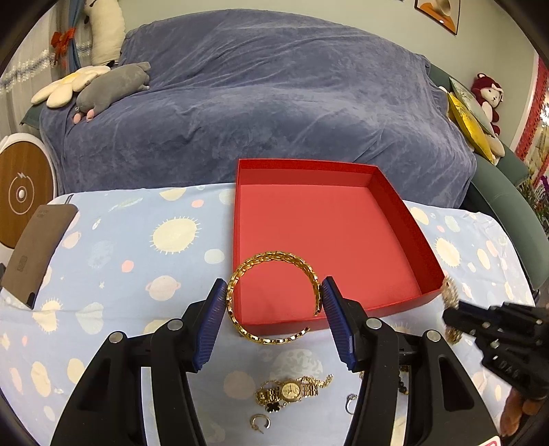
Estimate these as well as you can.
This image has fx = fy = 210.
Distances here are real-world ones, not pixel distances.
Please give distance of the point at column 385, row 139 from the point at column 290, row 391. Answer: 0.846 m
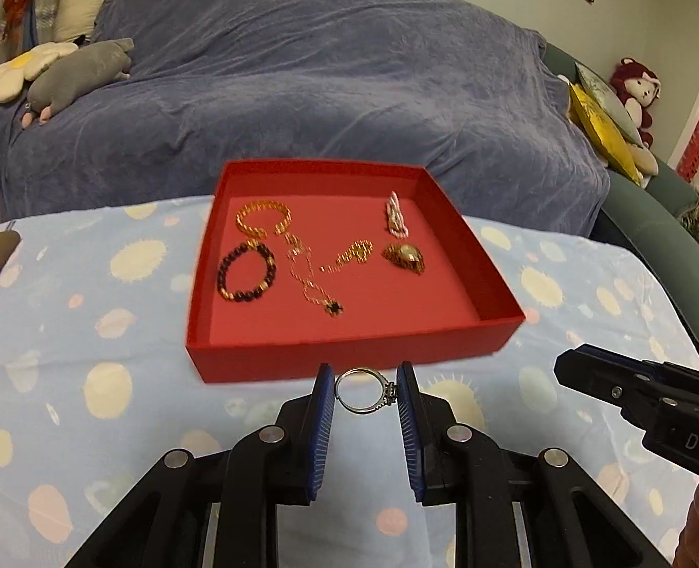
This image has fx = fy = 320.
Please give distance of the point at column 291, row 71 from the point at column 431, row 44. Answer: 0.549 m
